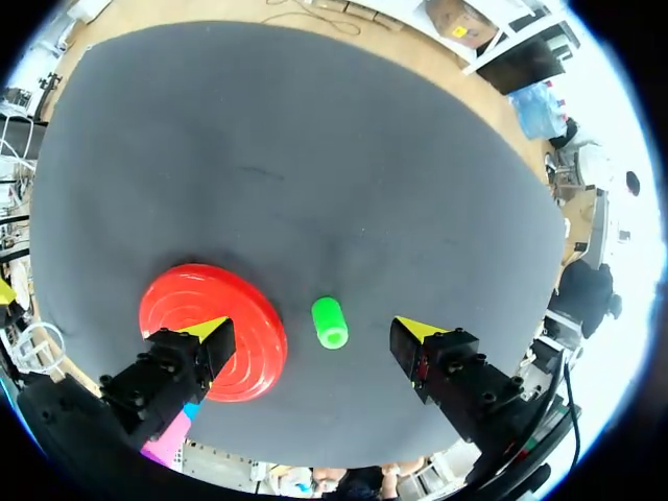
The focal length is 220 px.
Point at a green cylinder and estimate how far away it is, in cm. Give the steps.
Pixel: (326, 310)
Opposite edges: (315, 327), (343, 319)
Span in the image = sqrt((343 - 315)^2 + (327 - 319)^2) = 29 px
Actual span: about 2.4 cm
Distance = focal length * actual span / span in the image = 220 * 2.4 / 29 = 18.2 cm
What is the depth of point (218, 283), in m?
0.18
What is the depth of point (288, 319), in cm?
21.0
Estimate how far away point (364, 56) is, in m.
0.17
